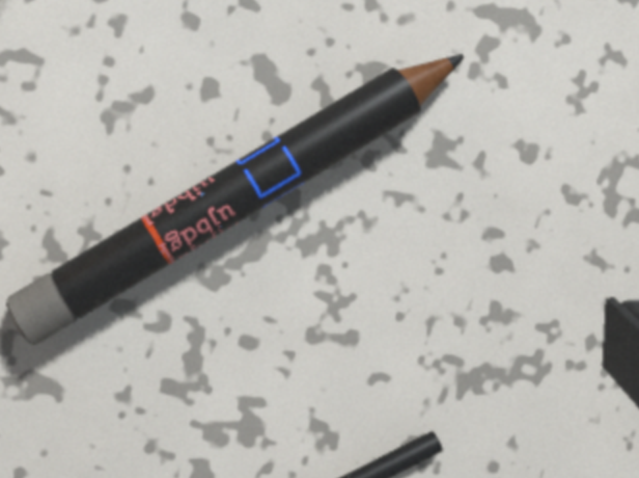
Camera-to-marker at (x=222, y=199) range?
230 mm.

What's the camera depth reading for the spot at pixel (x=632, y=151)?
267 mm.

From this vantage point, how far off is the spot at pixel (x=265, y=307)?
250 mm.

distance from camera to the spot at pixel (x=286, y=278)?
250 mm.

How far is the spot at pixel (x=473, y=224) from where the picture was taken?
260 mm.

